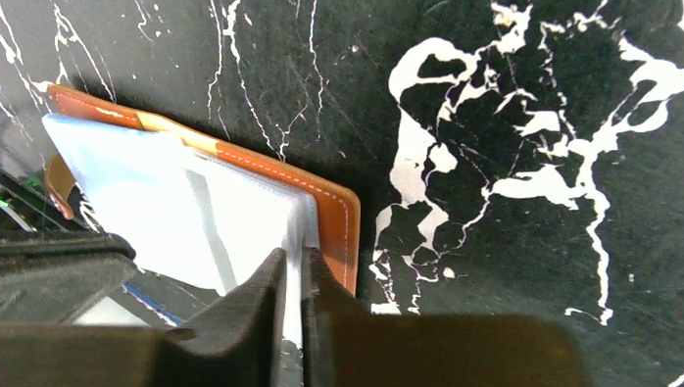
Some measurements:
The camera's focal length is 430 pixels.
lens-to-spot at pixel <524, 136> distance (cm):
9.9
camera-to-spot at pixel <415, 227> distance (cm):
13.4
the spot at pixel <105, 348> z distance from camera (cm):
3.9
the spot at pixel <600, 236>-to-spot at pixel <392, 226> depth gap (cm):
3.4
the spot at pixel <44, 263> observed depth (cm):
13.5
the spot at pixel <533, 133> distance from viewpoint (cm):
9.8
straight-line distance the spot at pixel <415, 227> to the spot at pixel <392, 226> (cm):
0.8
